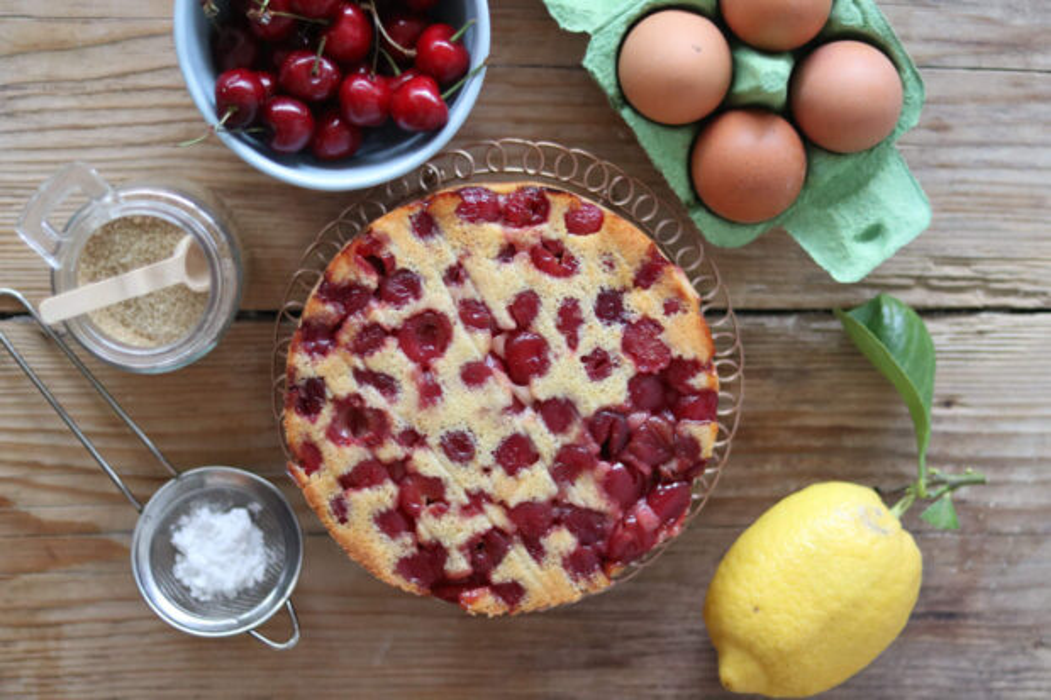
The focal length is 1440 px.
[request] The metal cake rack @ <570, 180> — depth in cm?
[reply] 62.0 cm
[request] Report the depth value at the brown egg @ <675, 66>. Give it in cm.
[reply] 56.8 cm
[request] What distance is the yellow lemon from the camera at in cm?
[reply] 59.4 cm
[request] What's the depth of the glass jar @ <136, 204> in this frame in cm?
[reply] 59.7 cm
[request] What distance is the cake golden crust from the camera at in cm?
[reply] 60.4 cm
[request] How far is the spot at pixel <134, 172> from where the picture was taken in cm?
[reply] 63.6 cm
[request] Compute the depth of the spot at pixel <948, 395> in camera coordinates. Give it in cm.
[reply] 67.2 cm
